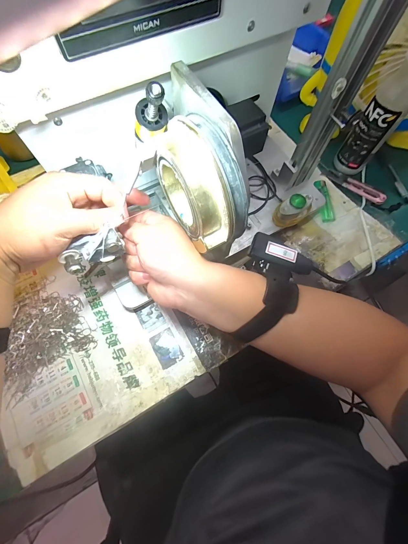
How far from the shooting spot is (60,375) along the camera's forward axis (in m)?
0.315

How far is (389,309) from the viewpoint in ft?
3.707

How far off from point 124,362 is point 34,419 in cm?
11.5

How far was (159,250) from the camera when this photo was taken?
251 millimetres

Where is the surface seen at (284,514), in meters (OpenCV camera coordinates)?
(0.078, 0.236, 0.244)

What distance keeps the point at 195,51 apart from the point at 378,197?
346mm

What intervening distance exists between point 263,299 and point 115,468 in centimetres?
41.6

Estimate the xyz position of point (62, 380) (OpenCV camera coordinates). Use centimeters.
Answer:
(-17.7, 13.5, 31.3)

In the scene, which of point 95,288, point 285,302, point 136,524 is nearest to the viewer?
point 285,302

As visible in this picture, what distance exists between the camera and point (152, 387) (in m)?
0.311

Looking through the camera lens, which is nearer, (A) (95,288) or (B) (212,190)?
(B) (212,190)

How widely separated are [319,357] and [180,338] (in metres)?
0.168

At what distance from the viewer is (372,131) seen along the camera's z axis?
1.185 feet

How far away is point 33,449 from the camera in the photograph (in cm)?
28.3

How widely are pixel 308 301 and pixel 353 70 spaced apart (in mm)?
231

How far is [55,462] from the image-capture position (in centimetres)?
28.2

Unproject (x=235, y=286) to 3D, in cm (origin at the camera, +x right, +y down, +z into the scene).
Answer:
(3.1, 1.4, 24.8)

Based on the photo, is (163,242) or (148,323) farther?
(148,323)

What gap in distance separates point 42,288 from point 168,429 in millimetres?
354

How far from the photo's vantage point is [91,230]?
23.4cm

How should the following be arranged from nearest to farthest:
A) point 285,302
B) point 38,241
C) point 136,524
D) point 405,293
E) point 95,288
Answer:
point 38,241
point 285,302
point 95,288
point 136,524
point 405,293

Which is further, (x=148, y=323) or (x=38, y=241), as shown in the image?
(x=148, y=323)

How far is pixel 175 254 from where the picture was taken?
24.9cm
